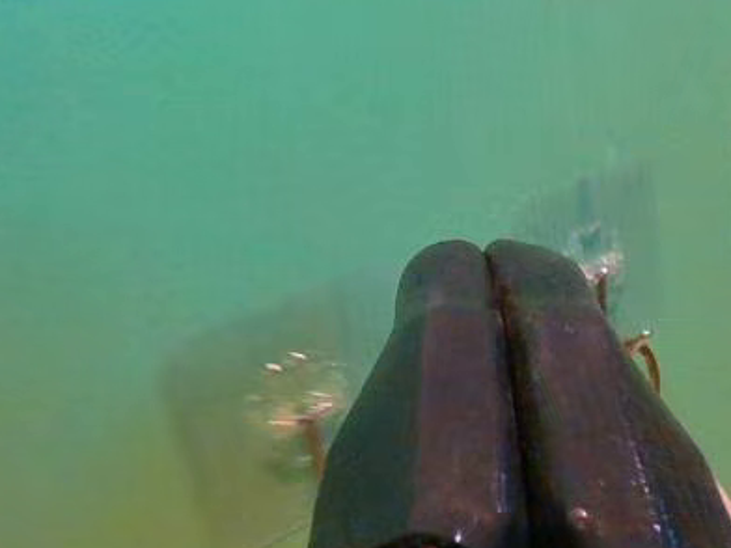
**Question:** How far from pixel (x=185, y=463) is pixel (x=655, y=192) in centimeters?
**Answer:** About 15.9 centimetres.

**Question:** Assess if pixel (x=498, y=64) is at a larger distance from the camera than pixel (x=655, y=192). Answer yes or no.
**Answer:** no

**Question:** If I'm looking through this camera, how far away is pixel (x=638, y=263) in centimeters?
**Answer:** Pixel (x=638, y=263) sits about 23.9 centimetres away.

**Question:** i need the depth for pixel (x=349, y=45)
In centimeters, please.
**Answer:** That's 17.7 centimetres.

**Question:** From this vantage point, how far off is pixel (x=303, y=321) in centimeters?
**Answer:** About 19.0 centimetres from the camera.

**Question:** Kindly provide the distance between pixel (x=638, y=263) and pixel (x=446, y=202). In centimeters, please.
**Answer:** Straight line: 7.9 centimetres.

